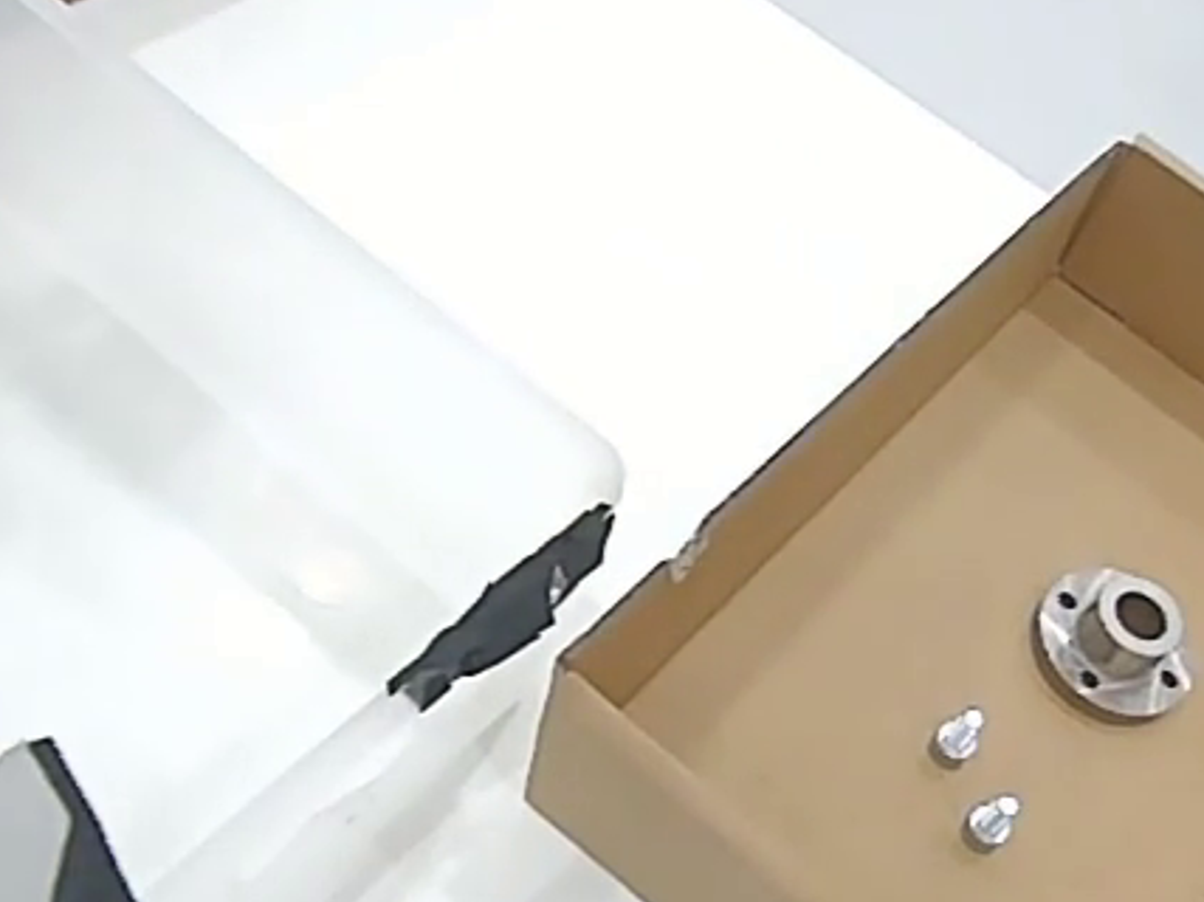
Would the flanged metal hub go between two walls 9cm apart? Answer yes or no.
Yes.
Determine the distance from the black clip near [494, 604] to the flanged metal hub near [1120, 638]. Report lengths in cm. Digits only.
21.7
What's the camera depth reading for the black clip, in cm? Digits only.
29.5
